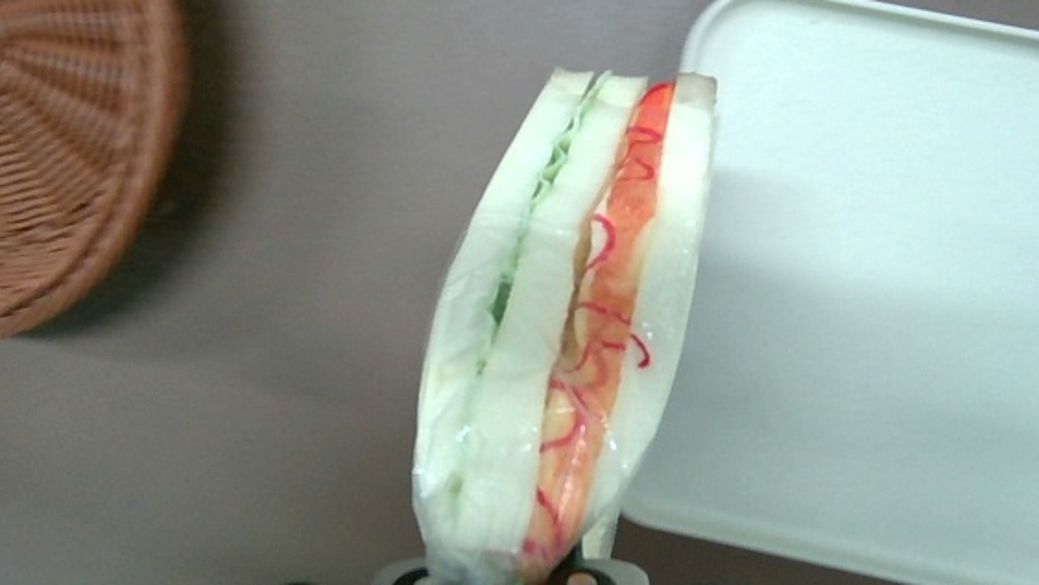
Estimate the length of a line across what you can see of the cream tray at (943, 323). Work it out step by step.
Physical span ≈ 27.2 cm
Edges: (893, 580), (964, 20)
Apparent span = √((964 − 893)² + (580 − 20)²) = 564 px
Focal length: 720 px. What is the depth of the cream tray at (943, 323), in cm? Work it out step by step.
Distance from the camera = focal length × physical span / apparent span = 720 × 27.2 / 564 = 34.7 cm
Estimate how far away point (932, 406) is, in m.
0.345
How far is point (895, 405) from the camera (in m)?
0.346
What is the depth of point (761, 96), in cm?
32.1
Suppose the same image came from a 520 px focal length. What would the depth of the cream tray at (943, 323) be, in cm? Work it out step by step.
Distance from the camera = focal length × physical span / apparent span = 520 × 27.2 / 564 = 25.1 cm
